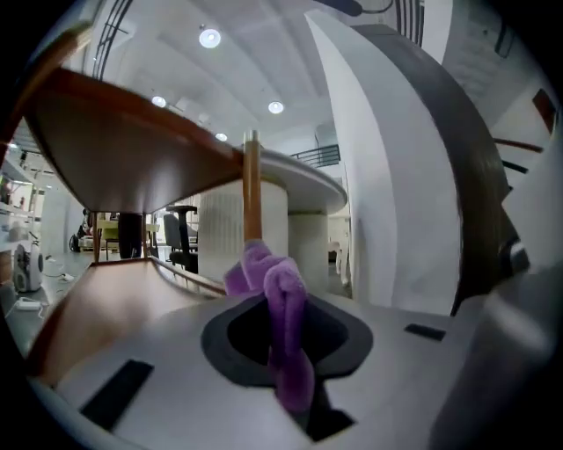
Is the spot at pixel (275,295) further back in the scene than the spot at pixel (229,253)? True or false?

False

The spot at pixel (203,205): more than 36 centimeters from the lens or not? True or false?

False

Out of the spot at pixel (229,166) and the spot at pixel (274,173), which one is the farther away?

spot at pixel (274,173)

Which of the two, the spot at pixel (283,223) or the spot at pixel (221,163), is further from the camera?

spot at pixel (283,223)

How far from the spot at pixel (229,166) is the spot at pixel (229,253), in cm? Just the number.

17

In three-dimensional space, how far apart are the spot at pixel (283,223) and the spot at pixel (203,205), in cm? Just the number.

19

